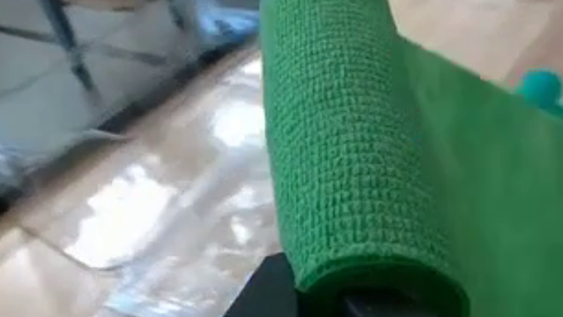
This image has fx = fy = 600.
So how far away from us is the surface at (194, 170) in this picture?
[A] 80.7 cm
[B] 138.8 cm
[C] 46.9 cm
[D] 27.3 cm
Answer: [C] 46.9 cm
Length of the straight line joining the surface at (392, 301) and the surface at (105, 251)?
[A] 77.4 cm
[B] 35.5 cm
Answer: [B] 35.5 cm
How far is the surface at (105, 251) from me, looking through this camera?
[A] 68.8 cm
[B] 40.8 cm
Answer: [B] 40.8 cm
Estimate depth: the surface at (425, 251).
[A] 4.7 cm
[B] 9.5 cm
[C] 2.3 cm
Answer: [B] 9.5 cm
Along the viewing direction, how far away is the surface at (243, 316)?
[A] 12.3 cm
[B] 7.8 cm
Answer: [B] 7.8 cm
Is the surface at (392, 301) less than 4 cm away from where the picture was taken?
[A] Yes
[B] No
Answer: [B] No
